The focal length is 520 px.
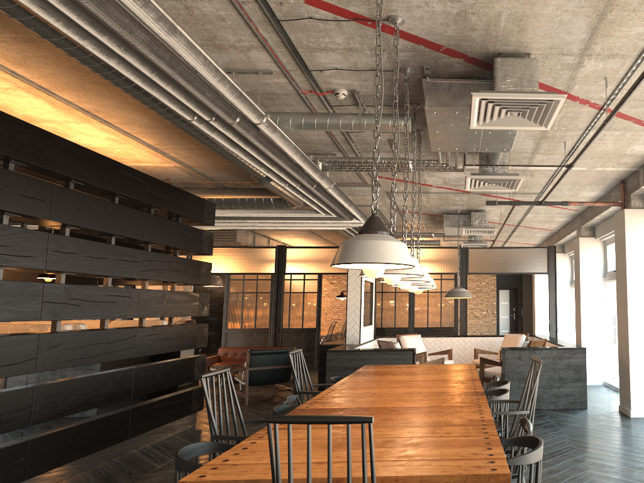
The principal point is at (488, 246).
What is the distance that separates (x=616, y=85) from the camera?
409 cm

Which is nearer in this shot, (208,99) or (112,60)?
(112,60)

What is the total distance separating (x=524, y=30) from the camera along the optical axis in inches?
129

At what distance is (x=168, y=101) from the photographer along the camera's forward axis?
135 inches

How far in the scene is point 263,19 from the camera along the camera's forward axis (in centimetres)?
313

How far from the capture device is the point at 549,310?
11.5 meters

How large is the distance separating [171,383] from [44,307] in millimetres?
2072

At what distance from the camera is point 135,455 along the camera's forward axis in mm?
4972

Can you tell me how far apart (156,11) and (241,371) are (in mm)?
7845

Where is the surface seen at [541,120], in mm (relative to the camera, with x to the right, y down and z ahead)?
(386, -913, 3780)

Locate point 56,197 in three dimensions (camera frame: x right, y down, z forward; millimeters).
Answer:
(-3395, -391, 4119)

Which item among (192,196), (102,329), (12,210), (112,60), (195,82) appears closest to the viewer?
(112,60)

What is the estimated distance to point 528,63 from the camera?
3.53 metres

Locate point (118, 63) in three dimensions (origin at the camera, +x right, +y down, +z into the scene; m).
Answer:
(-2.05, -1.02, 2.90)

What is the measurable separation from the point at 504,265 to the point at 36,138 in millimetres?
8603

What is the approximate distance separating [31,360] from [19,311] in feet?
1.27

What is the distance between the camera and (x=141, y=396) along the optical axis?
17.5 feet

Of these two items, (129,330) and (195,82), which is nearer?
(195,82)

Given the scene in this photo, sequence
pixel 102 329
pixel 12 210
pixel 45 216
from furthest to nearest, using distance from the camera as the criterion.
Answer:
1. pixel 102 329
2. pixel 45 216
3. pixel 12 210

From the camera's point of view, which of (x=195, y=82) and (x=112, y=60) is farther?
(x=195, y=82)

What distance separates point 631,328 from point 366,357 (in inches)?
139

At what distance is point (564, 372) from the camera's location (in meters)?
7.21

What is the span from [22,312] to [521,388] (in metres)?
5.30
